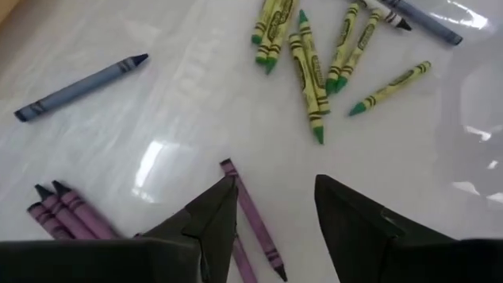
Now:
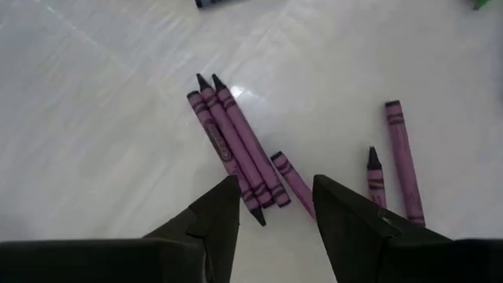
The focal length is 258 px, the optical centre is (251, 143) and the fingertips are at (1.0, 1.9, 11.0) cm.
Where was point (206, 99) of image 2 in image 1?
[50, 208]
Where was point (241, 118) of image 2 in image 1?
[91, 214]
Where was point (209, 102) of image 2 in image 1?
[54, 210]
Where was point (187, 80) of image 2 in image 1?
[26, 195]
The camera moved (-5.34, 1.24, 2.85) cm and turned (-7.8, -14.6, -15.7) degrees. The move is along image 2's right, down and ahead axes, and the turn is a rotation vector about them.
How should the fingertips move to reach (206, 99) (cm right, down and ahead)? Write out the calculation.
Same point in image 1: (50, 208)
Lens distortion: small
Without the rotation = (50, 208) rotated by (7.8, 14.6, 15.7) degrees = (137, 126)
Shift in x = 137 - 206 = -69 px
Pixels from centre = 137 - 251 = -114 px
Depth = (focal length * move right - pixels from centre * move ahead) / shift = (258 * (-5.34) - (-114) * 2.85) / (-69) = (-1377.72 - (-324.9)) / (-69) = -1052.82 / (-69) = 15.3 cm
Right of the camera = (x - centre x) * depth / focal length = (206 - 251) * 15.3 / 258 = -2.7 cm
Down from the camera = (y - centre y) * depth / focal length = (99 - 143) * 15.3 / 258 = -2.6 cm
From the fingertips = (right, down, depth) - fingertips = (-2.7, -2.6, 15.3) - (1.0, 1.9, 11.0) = (-3.7, -4.5, 4.3) cm
Would closing now pinch that exact spot? no
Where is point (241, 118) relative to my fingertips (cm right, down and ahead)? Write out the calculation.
Same point in image 1: (91, 214)
Lens distortion: small
Without the rotation = (91, 214) rotated by (7.8, 14.6, 15.7) degrees = (166, 140)
Shift in x = 166 - 241 = -75 px
Pixels from centre = 166 - 251 = -85 px
Depth = (focal length * move right - pixels from centre * move ahead) / shift = (258 * (-5.34) - (-85) * 2.85) / (-75) = (-1377.72 - (-242.25)) / (-75) = -1135.47 / (-75) = 15.1 cm
Right of the camera = (x - centre x) * depth / focal length = (241 - 251) * 15.1 / 258 = -0.6 cm
Down from the camera = (y - centre y) * depth / focal length = (118 - 143) * 15.1 / 258 = -1.5 cm
From the fingertips = (right, down, depth) - fingertips = (-0.6, -1.5, 15.1) - (1.0, 1.9, 11.0) = (-1.6, -3.4, 4.1) cm
Would closing now pinch that exact spot? no
